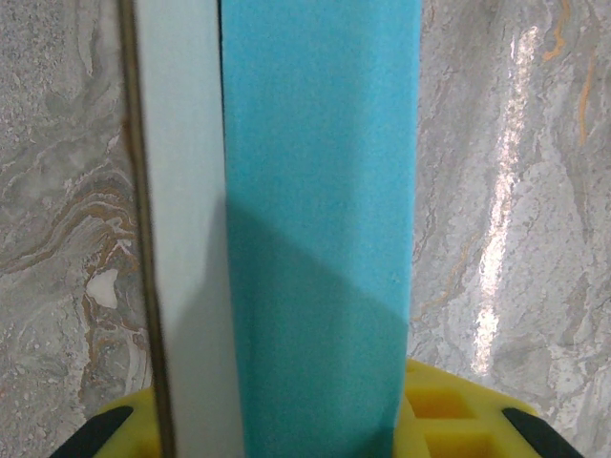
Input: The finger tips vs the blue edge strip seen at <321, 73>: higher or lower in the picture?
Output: lower
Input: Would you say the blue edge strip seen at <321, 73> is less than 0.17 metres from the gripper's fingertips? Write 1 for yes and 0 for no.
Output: 1
